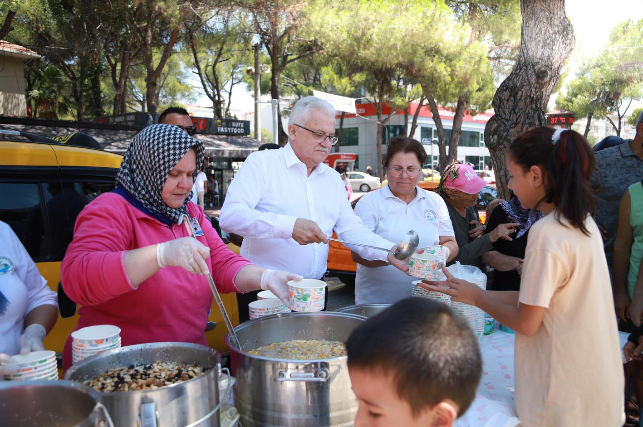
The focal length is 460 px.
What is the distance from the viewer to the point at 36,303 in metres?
1.83

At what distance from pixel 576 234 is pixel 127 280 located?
1.48 m

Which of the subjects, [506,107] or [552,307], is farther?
[506,107]

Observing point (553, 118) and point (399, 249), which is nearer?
point (399, 249)

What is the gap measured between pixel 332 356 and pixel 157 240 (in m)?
0.83

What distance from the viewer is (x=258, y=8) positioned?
13547 mm

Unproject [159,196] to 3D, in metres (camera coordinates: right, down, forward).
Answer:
(-0.63, -0.07, 1.81)

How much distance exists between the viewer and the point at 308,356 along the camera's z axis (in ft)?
5.28

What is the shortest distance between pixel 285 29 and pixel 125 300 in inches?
625

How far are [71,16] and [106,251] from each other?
13656 mm

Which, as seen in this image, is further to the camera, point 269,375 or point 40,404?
point 269,375

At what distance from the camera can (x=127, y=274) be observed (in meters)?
1.50

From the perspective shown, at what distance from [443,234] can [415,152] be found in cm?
61

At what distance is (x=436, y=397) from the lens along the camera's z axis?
3.29ft

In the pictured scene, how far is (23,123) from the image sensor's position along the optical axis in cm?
1147

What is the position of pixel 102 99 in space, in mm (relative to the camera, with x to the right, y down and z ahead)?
(-12143, -6362, 25686)

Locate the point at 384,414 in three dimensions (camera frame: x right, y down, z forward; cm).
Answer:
(14, 45, 103)

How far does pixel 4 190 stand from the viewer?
2743 millimetres

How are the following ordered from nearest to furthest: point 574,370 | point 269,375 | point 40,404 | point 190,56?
point 40,404 < point 269,375 < point 574,370 < point 190,56

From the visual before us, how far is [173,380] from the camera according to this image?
1.31 meters

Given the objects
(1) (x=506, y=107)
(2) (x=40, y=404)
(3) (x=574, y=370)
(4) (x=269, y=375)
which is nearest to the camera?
(2) (x=40, y=404)

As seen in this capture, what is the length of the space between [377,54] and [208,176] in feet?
29.5

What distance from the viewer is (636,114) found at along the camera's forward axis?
30669mm
